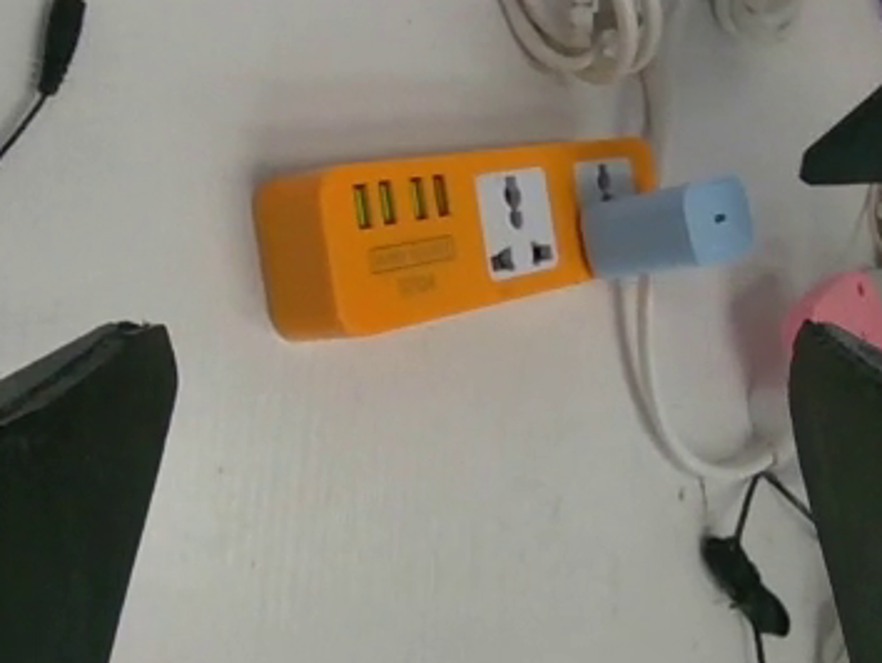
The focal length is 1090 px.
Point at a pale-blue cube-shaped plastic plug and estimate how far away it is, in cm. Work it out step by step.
Pixel: (666, 228)
Edge pixels: (587, 243), (751, 215)
Span in the image = sqrt((751 - 587)^2 + (243 - 215)^2) = 166 px
True span: about 5.9 cm
Distance = focal length * true span / span in the image = 1090 * 5.9 / 166 = 38.7 cm
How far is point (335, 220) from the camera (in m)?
0.30
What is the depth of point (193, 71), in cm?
31.0
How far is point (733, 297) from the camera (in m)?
0.50
